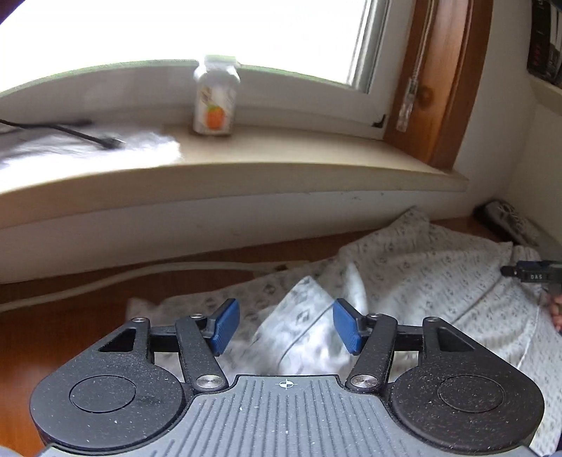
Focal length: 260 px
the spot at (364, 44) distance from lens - 31 cm
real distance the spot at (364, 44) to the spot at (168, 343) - 44 cm
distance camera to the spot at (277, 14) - 24 cm
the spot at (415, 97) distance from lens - 33 cm
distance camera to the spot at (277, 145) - 24 cm
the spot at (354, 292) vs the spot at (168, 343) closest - The spot at (168, 343)
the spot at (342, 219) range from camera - 33 cm
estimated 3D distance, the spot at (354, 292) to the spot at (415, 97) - 32 cm
